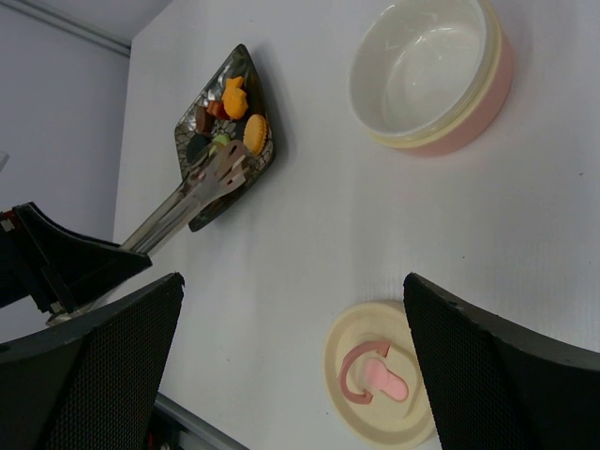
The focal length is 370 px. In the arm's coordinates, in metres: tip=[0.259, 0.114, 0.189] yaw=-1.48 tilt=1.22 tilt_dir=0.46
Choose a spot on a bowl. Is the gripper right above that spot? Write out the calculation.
Bowl: pixel (432, 69)
Going straight down, the gripper lands at: (459, 288)
Error right in the picture ≈ 0.002 m
Error up in the picture ≈ 0.173 m
Picture right, in the arm's axes = (cos(yaw), sin(yaw)) = (cos(-1.48), sin(-1.48)) = (0.091, -0.996)
Picture up, in the arm's axes = (-sin(yaw), cos(yaw)) = (0.996, 0.091)
Move = error right × picture right + error up × picture up = 0.002 × (0.091, -0.996) + 0.173 × (0.996, 0.091) = (0.172, 0.014) m
New position = tip + move = (0.259, 0.114) + (0.172, 0.014) = (0.431, 0.128) m
Distance to move = √(0.172² + 0.014²) = 0.173 m
Lined up (within 0.02 m)? 0.173 ≥ 0.02, so no
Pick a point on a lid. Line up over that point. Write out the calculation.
Lid: pixel (376, 388)
Going straight down, the gripper lands at: (459, 288)
Error right in the picture ≈ -0.067 m
Error up in the picture ≈ -0.079 m
Picture right, in the arm's axes = (cos(yaw), sin(yaw)) = (cos(-1.48), sin(-1.48)) = (0.091, -0.996)
Picture up, in the arm's axes = (-sin(yaw), cos(yaw)) = (0.996, 0.091)
Move = error right × picture right + error up × picture up = -0.067 × (0.091, -0.996) + (-0.079) × (0.996, 0.091) = (-0.085, 0.060) m
New position = tip + move = (0.259, 0.114) + (-0.085, 0.060) = (0.174, 0.174) m
Distance to move = √((-0.085)² + 0.060²) = 0.104 m
Lined up before moving (within 0.02 m)? 0.104 ≥ 0.02, so no
